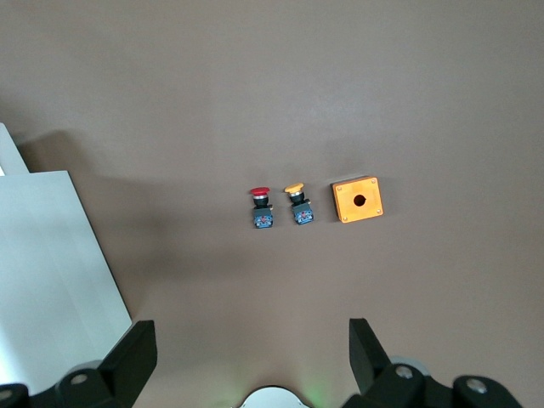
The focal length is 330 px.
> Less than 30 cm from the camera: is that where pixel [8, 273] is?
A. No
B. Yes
A. No
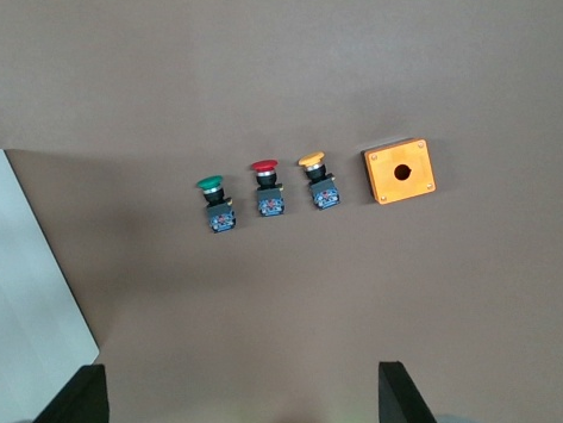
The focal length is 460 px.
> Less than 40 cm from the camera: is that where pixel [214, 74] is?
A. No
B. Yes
A. No
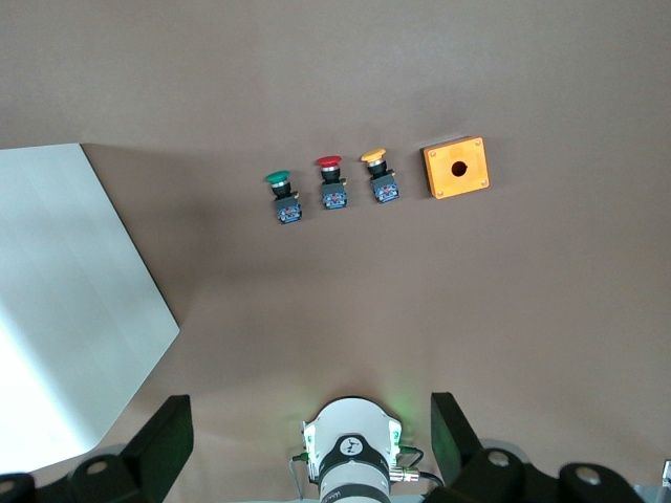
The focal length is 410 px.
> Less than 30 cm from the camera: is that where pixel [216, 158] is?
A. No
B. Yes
A. No
